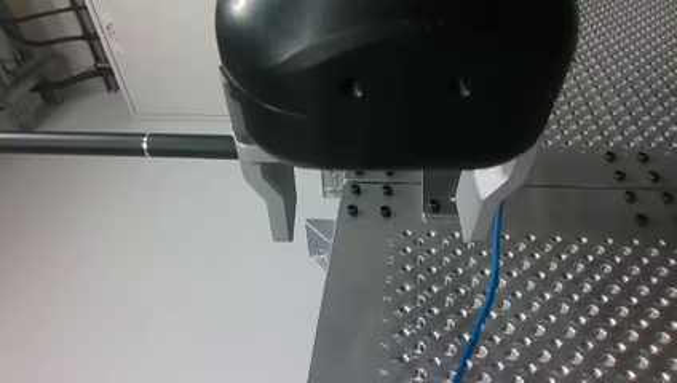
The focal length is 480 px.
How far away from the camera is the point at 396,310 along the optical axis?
352 mm

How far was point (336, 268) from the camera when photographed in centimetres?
38.5

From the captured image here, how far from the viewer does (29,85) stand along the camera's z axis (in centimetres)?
192.1

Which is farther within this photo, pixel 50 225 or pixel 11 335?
pixel 50 225

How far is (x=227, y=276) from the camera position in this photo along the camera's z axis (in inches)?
52.40

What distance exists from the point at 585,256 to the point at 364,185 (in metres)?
0.196

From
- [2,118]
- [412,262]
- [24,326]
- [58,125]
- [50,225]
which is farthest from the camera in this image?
[58,125]

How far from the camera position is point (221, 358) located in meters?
1.134

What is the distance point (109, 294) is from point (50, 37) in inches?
51.51

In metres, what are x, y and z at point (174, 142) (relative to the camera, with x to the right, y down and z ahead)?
(-0.203, -0.077, 0.585)

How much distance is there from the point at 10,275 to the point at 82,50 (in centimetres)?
108.8

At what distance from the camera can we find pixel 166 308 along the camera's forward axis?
125.1 cm

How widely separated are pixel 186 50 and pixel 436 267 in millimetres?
1593

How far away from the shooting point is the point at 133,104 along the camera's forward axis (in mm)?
1894

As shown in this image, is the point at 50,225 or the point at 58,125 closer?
the point at 50,225

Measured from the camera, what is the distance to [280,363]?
3.667 feet

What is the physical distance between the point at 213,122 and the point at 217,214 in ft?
1.699

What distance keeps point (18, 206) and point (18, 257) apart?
26.1cm

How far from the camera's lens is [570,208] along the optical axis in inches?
16.60

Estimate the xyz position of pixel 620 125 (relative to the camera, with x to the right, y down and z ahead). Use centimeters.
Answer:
(29.2, -8.6, 51.4)

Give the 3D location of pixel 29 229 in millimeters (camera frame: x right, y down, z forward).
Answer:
(-971, 69, 1504)

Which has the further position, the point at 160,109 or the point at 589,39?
the point at 160,109

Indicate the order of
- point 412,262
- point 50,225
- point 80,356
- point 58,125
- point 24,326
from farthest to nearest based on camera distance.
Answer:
point 58,125 → point 50,225 → point 24,326 → point 80,356 → point 412,262
